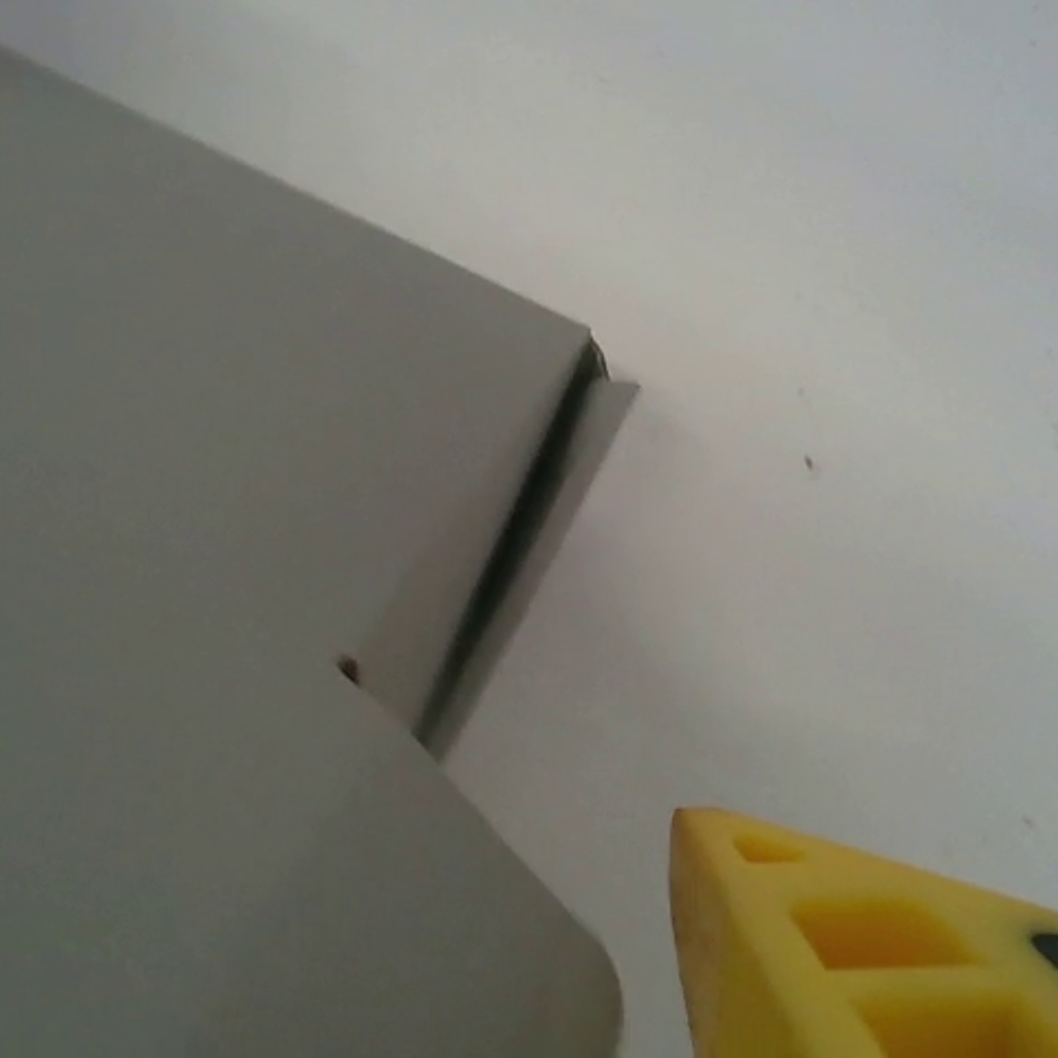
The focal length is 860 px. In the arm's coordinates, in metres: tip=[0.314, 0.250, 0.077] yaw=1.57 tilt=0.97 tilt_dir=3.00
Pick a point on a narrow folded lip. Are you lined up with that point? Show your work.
Narrow folded lip: pixel (554, 527)
Going straight down, the gripper lands at: (443, 903)
Gap right in the image ~ 0.021 m
Gap up in the image ~ 0.073 m
Image right, in the arm's axes = (cos(yaw), sin(yaw)) = (cos(1.57), sin(1.57)) = (0.001, 1.000)
Image up, in the arm's axes = (-sin(yaw), cos(yaw)) = (-1.000, 0.001)
Move = gap right * image right + gap up * image up = 0.021 * (0.001, 1.000) + 0.073 * (-1.000, 0.001) = (-0.073, 0.021) m
Target = tip + move = (0.314, 0.250) + (-0.073, 0.021) = (0.241, 0.271) m
Length of the move = sqrt((-0.073)**2 + 0.021**2) = 0.076 m
Lined up (within 0.02 m)? 0.076 >= 0.02, so no
